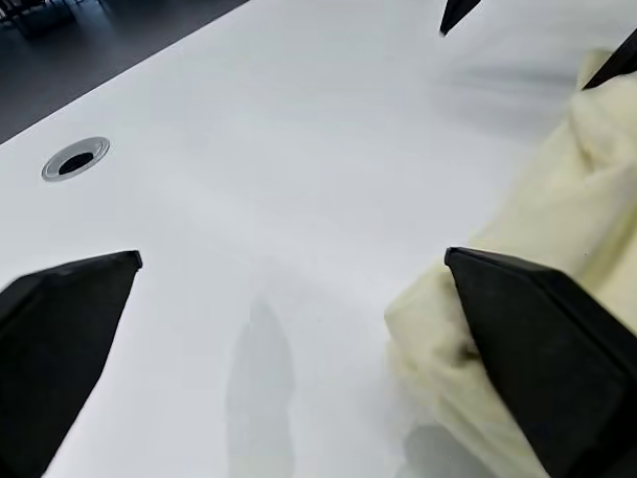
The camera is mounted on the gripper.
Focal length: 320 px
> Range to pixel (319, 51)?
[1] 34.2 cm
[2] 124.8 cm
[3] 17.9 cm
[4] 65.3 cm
[1] 34.2 cm
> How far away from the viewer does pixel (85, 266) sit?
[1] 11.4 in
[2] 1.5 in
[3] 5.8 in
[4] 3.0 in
[4] 3.0 in
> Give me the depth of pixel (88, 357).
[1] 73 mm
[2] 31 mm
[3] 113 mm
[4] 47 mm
[1] 73 mm
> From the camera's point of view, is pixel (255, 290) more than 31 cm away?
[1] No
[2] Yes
[1] No
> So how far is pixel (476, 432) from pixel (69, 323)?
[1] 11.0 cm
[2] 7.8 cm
[1] 11.0 cm
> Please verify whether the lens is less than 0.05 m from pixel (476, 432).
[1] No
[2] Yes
[1] No
